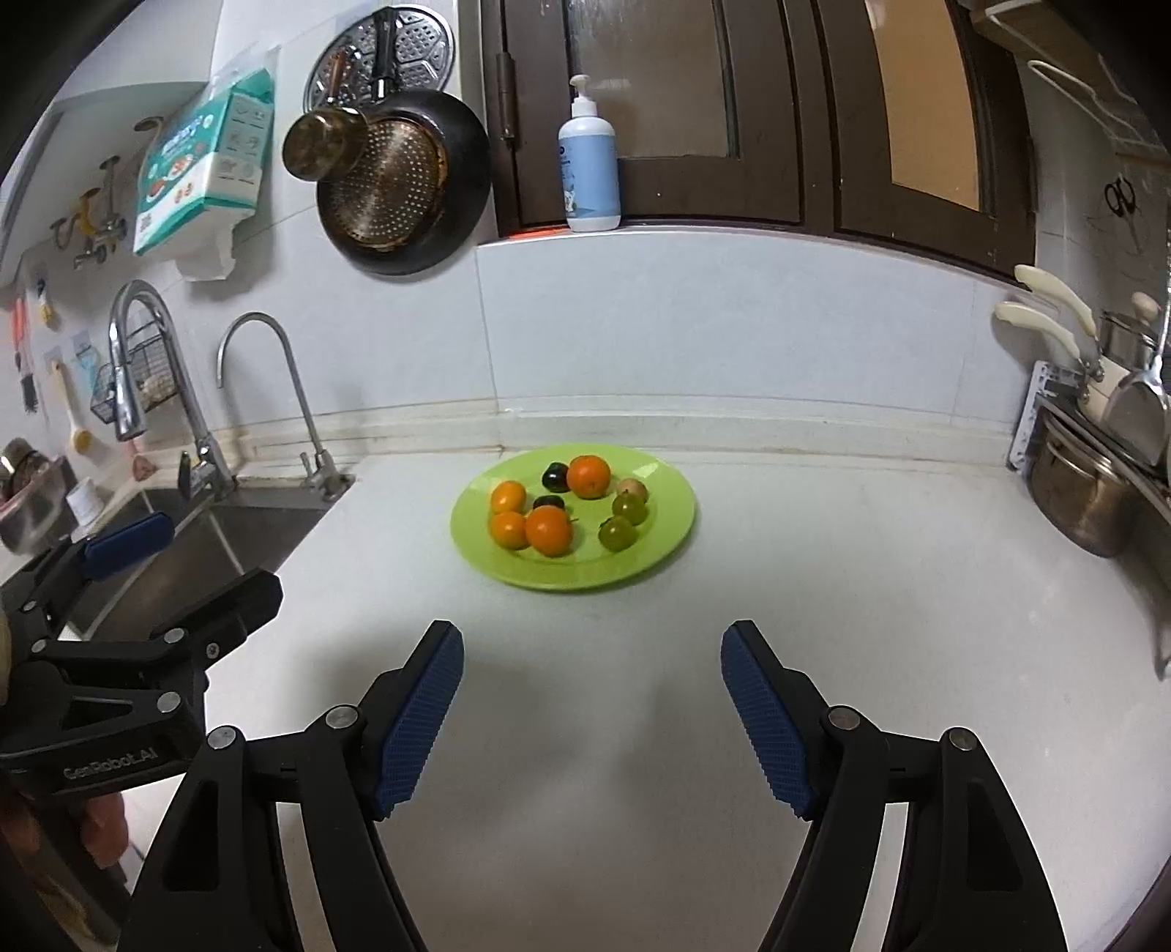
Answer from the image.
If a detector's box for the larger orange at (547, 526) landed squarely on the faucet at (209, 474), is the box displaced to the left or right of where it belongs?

left

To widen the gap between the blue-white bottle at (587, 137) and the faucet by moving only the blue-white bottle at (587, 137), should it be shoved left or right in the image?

right

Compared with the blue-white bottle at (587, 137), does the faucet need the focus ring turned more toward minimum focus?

no

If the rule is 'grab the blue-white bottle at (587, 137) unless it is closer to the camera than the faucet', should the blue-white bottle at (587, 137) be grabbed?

no

